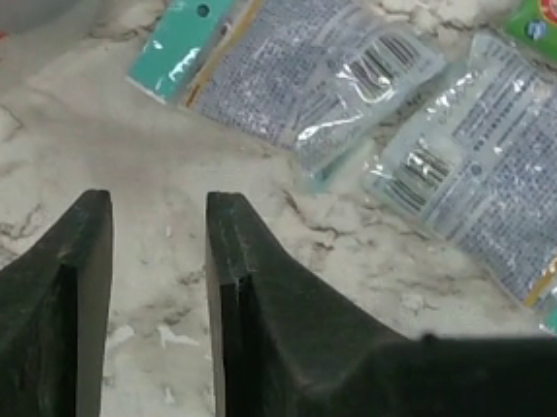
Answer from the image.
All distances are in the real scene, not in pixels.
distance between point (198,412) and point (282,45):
15 cm.
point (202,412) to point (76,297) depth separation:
23 cm.
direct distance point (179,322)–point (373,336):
24 cm.
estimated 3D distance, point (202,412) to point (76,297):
24 cm.
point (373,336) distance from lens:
8 cm.
